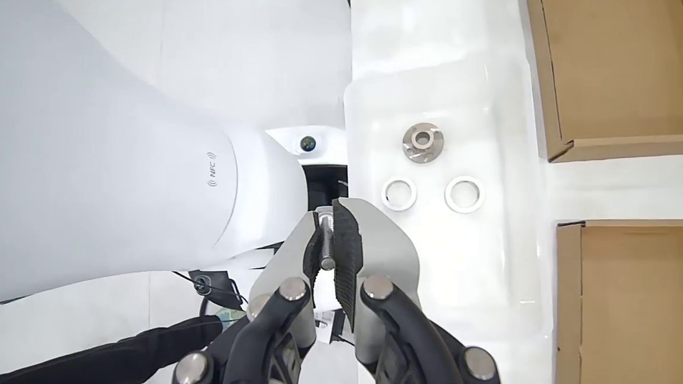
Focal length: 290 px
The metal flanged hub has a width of 5.6 cm.
